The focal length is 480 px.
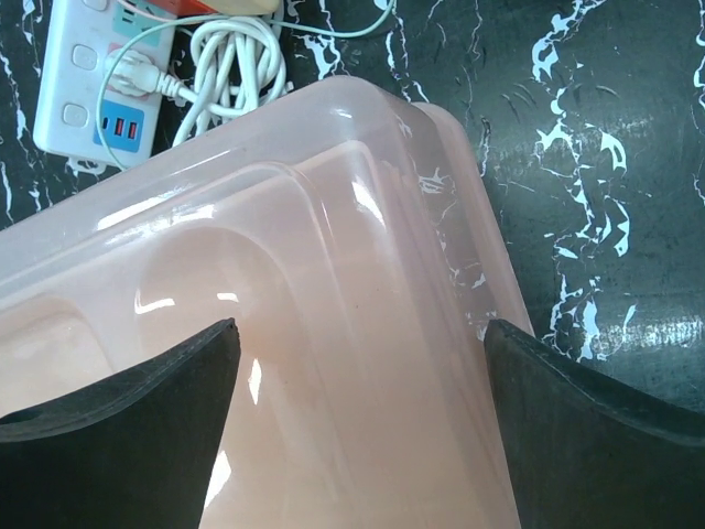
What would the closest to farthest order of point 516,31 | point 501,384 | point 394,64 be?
point 501,384 → point 516,31 → point 394,64

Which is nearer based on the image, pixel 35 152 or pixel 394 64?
pixel 394 64

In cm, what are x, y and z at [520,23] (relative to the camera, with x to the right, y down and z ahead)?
(11.1, -15.8, 31.0)

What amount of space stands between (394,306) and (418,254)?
0.67 inches

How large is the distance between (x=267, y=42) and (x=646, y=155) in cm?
26.6

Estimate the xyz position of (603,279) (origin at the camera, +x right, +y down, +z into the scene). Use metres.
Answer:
(0.162, 0.010, 0.303)

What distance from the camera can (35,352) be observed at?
0.654 feet

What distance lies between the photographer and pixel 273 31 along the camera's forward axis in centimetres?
35.7

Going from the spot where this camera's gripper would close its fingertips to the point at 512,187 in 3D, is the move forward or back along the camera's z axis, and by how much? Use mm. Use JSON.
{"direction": "forward", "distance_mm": 170}

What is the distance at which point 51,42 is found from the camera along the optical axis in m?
0.34

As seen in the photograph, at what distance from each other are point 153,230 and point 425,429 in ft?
0.37

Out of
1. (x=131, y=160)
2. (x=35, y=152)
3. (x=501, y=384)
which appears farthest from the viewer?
(x=35, y=152)

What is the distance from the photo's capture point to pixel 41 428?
0.221 feet

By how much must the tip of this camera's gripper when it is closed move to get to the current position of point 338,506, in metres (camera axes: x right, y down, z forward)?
(-0.007, 0.060, 0.008)

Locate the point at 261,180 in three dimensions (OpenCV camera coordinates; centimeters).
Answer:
(-2.8, -2.6, 15.0)

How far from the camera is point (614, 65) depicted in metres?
0.29

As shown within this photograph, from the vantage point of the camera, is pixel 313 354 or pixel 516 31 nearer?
pixel 313 354

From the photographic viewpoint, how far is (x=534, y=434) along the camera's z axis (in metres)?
0.11

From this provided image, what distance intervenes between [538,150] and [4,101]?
50.0 centimetres

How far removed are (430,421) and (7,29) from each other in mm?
556

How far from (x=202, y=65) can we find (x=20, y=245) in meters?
0.21

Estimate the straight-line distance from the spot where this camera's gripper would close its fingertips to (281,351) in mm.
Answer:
29

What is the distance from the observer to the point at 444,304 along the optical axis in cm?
14.4

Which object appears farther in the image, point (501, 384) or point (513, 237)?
point (513, 237)

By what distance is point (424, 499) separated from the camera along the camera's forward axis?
14.7 centimetres

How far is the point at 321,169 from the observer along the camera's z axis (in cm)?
14.4

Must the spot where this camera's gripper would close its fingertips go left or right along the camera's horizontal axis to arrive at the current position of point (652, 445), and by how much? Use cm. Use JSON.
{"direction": "right", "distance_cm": 3.7}
